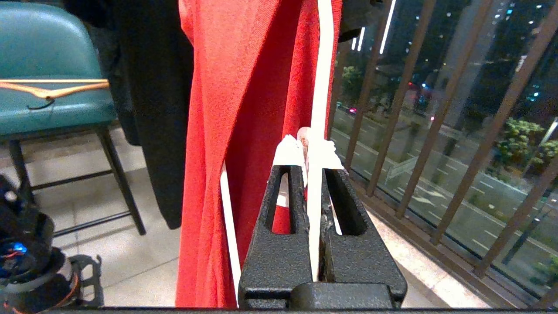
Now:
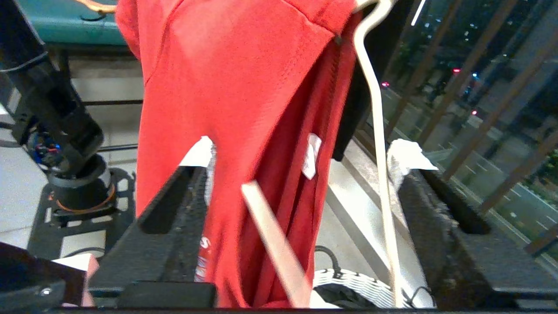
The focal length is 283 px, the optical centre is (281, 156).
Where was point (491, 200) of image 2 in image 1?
[459, 193]
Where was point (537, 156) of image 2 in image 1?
[486, 145]
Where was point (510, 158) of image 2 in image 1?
[465, 151]
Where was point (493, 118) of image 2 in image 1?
[440, 118]
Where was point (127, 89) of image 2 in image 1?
[87, 163]
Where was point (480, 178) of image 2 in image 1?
[446, 175]
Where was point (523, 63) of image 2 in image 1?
[451, 67]
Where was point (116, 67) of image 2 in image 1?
[74, 143]
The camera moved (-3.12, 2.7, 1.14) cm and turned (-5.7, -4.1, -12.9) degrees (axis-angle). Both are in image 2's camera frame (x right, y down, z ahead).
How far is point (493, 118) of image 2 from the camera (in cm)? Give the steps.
Match in image 1: (440, 118)
Lens distortion: small
With the camera's turn undone = (440, 118) rotated by (5.7, 4.1, 12.9) degrees = (478, 128)
Shift in x = 478 - 493 = -15 px
Pixels from centre = 478 - 281 = 197 px
Depth = (focal length · move right - pixels from centre · move ahead) / shift = (283 · (-3.12) - 197 · 1.14) / (-15) = (-882.96 - 224.58) / (-15) = -1107.54 / (-15) = 73.8 cm
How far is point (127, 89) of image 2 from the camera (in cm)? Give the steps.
Match in image 1: (87, 163)
Lens distortion: small
With the camera's turn undone = (87, 163) rotated by (5.7, 4.1, 12.9) degrees = (120, 96)
Shift in x = 120 - 127 = -7 px, too small to triangulate
Depth ≈ 140.2 cm
